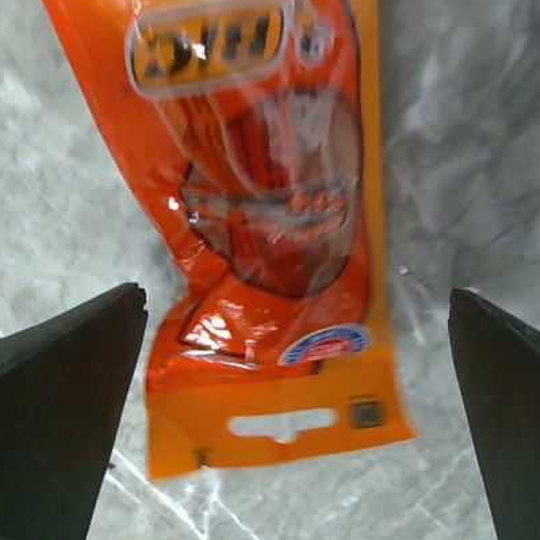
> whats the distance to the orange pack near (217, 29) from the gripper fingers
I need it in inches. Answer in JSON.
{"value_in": 3.0}
